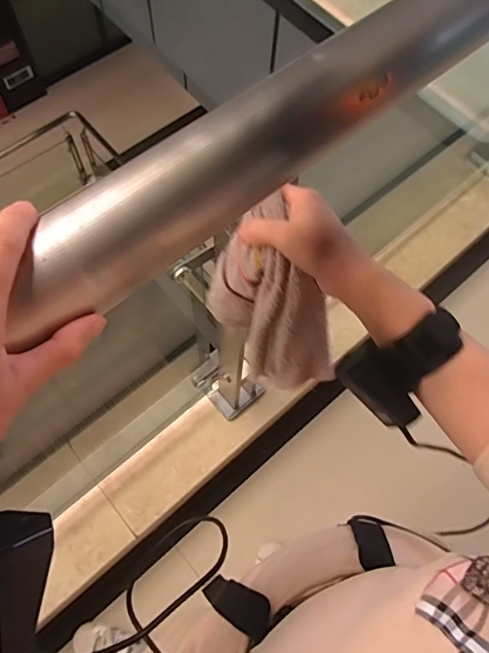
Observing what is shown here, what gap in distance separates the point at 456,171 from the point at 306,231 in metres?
1.259

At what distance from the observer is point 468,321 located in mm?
2033

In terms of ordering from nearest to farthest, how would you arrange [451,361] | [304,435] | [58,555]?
[451,361], [58,555], [304,435]

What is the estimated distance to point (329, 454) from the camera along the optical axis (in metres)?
1.218

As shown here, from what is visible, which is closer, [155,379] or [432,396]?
[432,396]

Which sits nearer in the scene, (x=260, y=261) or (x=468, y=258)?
(x=260, y=261)

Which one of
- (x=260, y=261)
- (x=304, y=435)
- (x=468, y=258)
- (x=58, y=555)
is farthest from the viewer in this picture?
(x=468, y=258)

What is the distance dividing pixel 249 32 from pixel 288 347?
7.082 feet

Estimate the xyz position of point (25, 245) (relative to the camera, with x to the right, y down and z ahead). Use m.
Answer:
(-0.109, -0.040, 0.248)

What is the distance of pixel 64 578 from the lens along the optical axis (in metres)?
1.079

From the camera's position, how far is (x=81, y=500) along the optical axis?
113.5 cm

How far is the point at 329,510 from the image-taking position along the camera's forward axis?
1.201 meters

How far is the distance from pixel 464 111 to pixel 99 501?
1555 mm

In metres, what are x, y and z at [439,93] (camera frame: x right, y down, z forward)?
(0.627, -0.747, 1.603)

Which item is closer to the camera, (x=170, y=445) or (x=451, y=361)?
(x=451, y=361)

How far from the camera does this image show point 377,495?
3.990ft

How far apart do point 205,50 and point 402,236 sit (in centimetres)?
169.1

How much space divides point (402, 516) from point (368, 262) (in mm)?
1003

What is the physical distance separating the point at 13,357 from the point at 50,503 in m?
1.010

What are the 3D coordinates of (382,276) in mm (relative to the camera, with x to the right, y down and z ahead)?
(106, -39, 383)

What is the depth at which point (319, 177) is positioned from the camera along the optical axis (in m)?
1.927

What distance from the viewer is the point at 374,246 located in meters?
1.500

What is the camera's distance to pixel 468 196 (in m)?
1.468
